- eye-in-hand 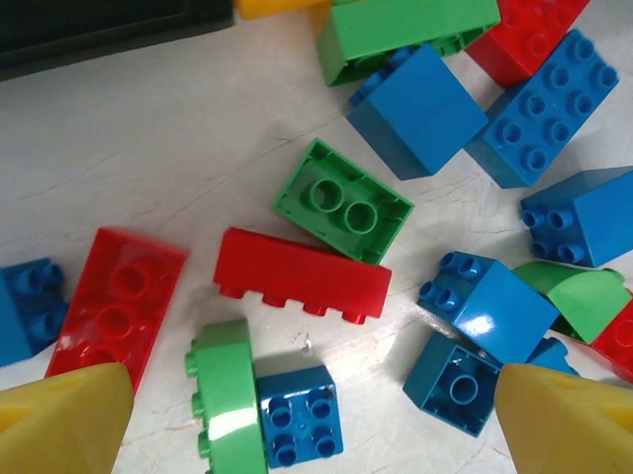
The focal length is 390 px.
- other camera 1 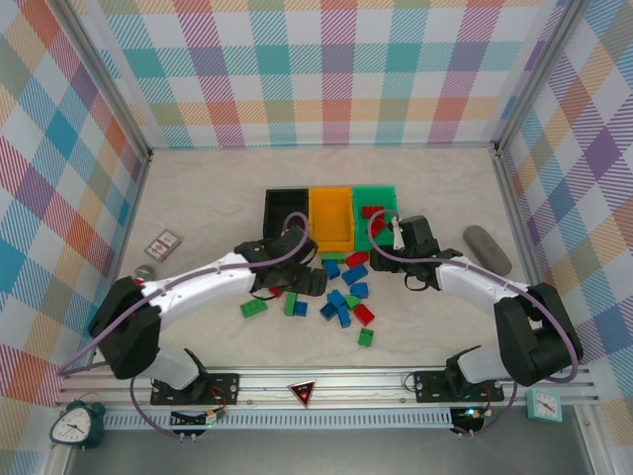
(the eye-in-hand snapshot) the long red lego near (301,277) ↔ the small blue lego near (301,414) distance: 61 mm
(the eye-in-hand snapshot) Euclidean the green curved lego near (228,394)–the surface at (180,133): 104 mm
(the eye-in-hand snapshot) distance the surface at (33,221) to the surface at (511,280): 192 mm
